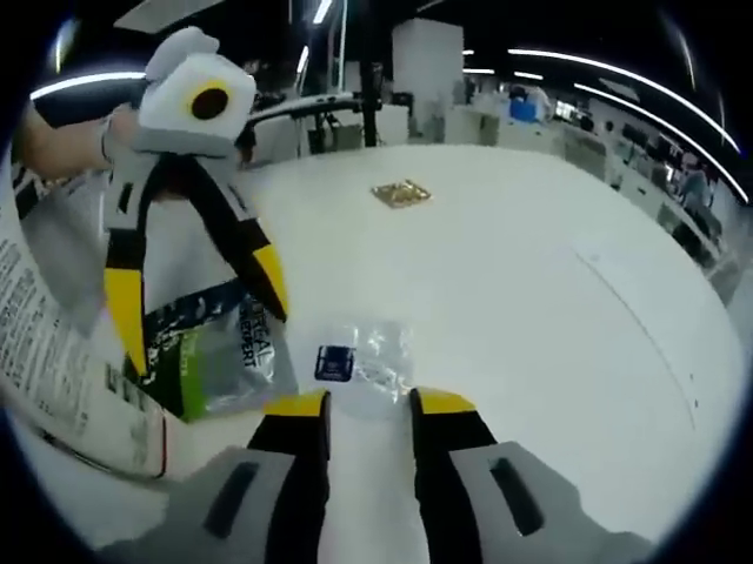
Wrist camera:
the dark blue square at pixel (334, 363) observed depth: 5.5 inches
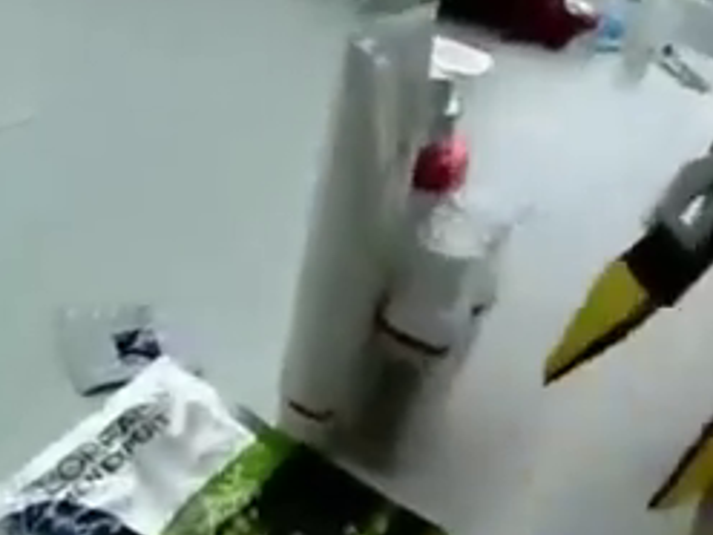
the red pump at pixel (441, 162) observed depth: 8.5 inches
